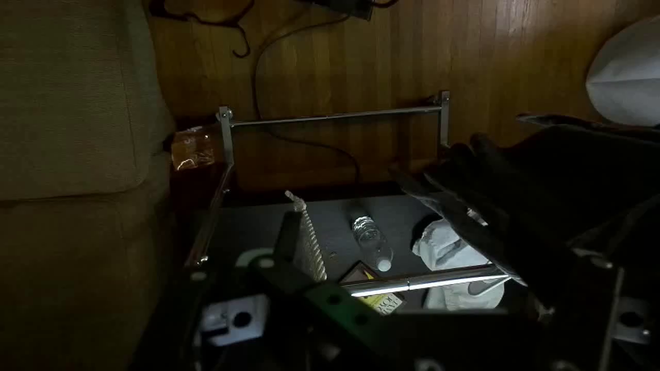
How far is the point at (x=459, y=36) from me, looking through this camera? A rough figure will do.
Approx. 43 inches.

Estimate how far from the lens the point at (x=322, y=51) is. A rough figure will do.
Approx. 42 inches.

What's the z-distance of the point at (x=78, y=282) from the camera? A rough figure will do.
Approx. 34 inches.

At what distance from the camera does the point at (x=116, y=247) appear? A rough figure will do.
Approx. 34 inches.

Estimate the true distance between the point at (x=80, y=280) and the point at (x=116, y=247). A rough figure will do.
Approx. 4 inches.

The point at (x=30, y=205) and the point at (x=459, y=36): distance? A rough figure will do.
Approx. 46 inches.

